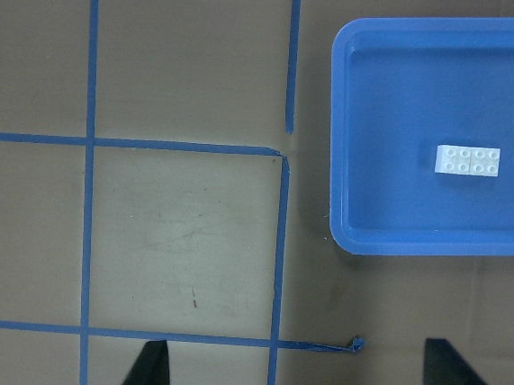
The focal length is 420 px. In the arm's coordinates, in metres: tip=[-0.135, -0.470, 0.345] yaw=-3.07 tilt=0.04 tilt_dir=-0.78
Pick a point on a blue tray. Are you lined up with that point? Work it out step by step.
Blue tray: at (420, 84)
Where the gripper would land: (284, 219)
Offset right in the picture ~ 0.162 m
Offset up in the picture ~ 0.161 m
Picture right, in the arm's axes = (cos(yaw), sin(yaw)) = (cos(-3.07), sin(-3.07)) = (-0.997, -0.072)
Picture up, in the arm's axes = (-sin(yaw), cos(yaw)) = (0.072, -0.997)
Move = offset right * picture right + offset up * picture up = 0.162 * (-0.997, -0.072) + 0.161 * (0.072, -0.997) = (-0.150, -0.172) m
Goal = tip + move = (-0.135, -0.470) + (-0.150, -0.172) = (-0.285, -0.642) m
Distance to move = sqrt((-0.150)**2 + (-0.172)**2) = 0.228 m
Lined up (within 0.02 m)? 0.228 >= 0.02, so no
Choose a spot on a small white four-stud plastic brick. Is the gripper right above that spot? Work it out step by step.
Small white four-stud plastic brick: at (455, 160)
Where the gripper would land: (284, 219)
Offset right in the picture ~ 0.196 m
Offset up in the picture ~ 0.070 m
Picture right, in the arm's axes = (cos(yaw), sin(yaw)) = (cos(-3.07), sin(-3.07)) = (-0.997, -0.072)
Picture up, in the arm's axes = (-sin(yaw), cos(yaw)) = (0.072, -0.997)
Move = offset right * picture right + offset up * picture up = 0.196 * (-0.997, -0.072) + 0.070 * (0.072, -0.997) = (-0.190, -0.084) m
Goal = tip + move = (-0.135, -0.470) + (-0.190, -0.084) = (-0.325, -0.554) m
Distance to move = sqrt((-0.190)**2 + (-0.084)**2) = 0.208 m
Lined up (within 0.02 m)? 0.208 >= 0.02, so no
